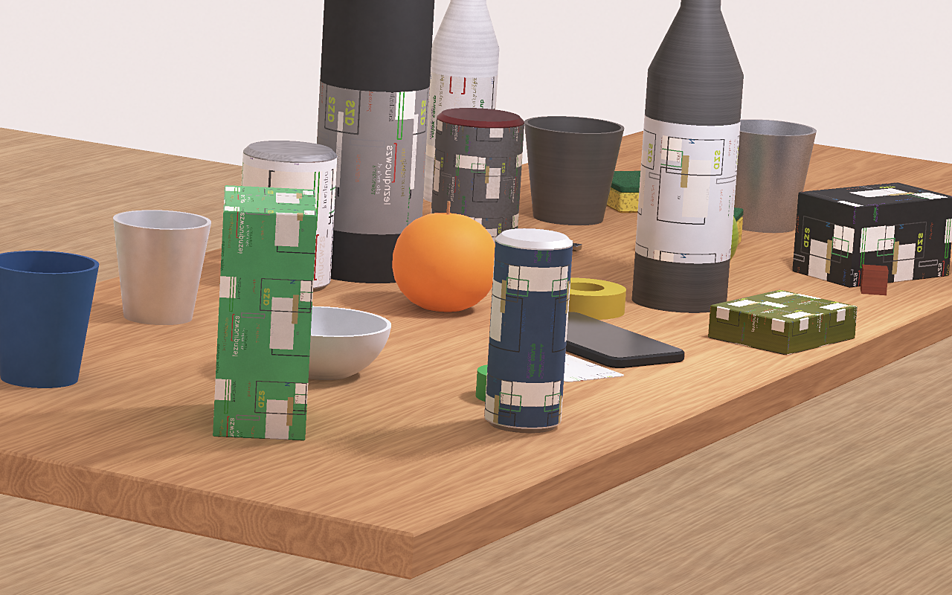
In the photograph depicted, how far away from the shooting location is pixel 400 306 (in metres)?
3.108

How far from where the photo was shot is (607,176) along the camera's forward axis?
347.3 centimetres

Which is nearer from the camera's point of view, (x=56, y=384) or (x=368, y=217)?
(x=56, y=384)

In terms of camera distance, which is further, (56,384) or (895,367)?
(895,367)

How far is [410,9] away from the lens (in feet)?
10.320

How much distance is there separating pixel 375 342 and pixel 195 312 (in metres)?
0.249

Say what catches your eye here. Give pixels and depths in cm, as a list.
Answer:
- phone (616, 344): 298.2 cm
- block (874, 280): 325.7 cm

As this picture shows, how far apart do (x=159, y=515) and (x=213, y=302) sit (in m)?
0.546

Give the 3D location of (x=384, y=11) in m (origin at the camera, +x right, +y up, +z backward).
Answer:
(-0.072, 0.225, -3.138)

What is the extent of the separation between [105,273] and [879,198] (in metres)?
4.218

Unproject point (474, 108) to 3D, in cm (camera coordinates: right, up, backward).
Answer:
(-0.2, 16.0, -337.7)

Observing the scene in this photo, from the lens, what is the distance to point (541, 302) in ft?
8.891

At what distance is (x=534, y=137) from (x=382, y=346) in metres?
0.645

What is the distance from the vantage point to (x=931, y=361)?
23.263 feet

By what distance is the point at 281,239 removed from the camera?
264.4 centimetres

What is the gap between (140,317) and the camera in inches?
117.80

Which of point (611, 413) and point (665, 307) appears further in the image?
point (665, 307)

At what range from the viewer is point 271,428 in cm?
267.1
